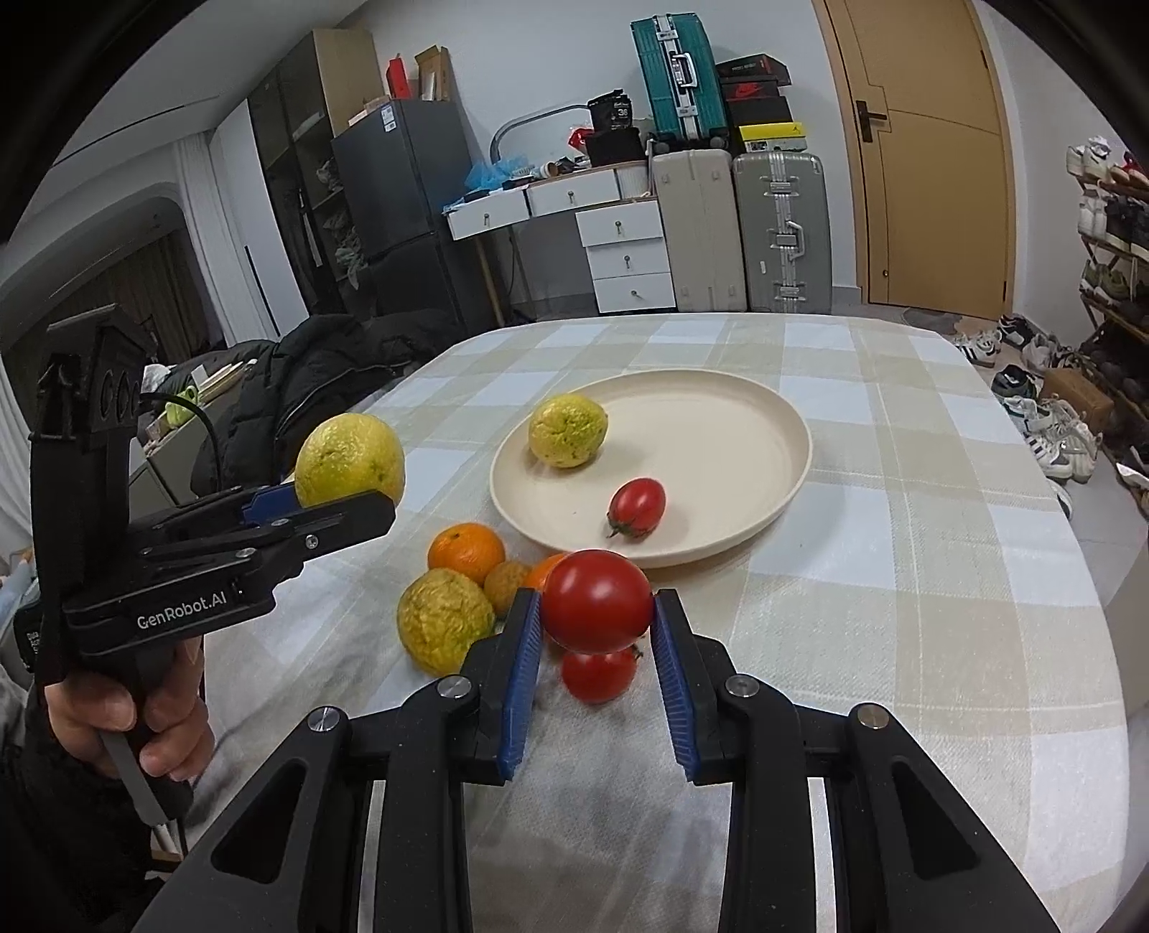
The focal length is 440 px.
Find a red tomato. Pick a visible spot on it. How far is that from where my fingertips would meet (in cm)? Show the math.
Where the fingertips would meet: at (598, 618), depth ≈ 12.9 cm
Red tomato: at (596, 607), depth ≈ 11.9 cm
Ahead = object depth - fingertip depth = 11.9 - 12.9 = -1.0 cm
Right of the fingertips ≈ -0.1 cm
Down from the fingertips ≈ -0.6 cm
Distance = √(ahead² + right² + down²) = √((-1.0)² + (-0.1)² + (-0.6)²) = 1.2 cm
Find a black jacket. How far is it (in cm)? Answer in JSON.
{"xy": [332, 361], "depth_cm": 80.5}
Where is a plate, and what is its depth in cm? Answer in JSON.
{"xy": [727, 448], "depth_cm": 30.4}
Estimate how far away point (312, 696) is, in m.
0.213
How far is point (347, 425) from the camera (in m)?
0.164
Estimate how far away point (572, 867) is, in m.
0.125
